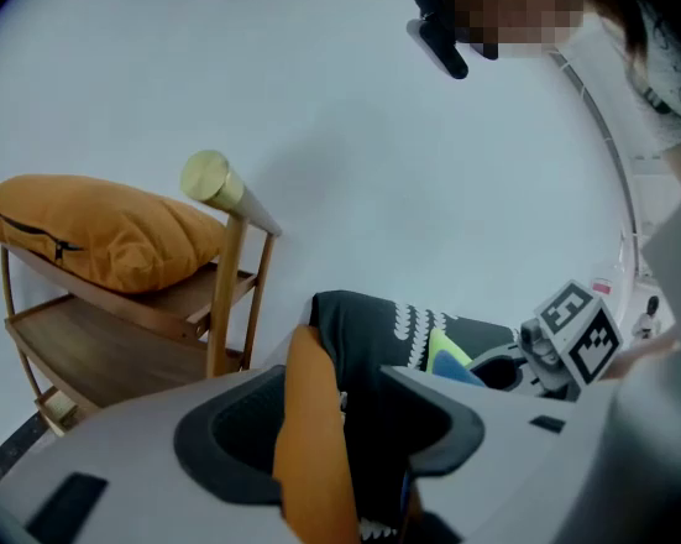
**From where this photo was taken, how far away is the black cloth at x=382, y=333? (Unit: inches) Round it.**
Approximately 18 in.

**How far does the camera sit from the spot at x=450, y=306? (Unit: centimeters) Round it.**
It's about 57 cm away.

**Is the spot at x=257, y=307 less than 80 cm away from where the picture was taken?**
Yes

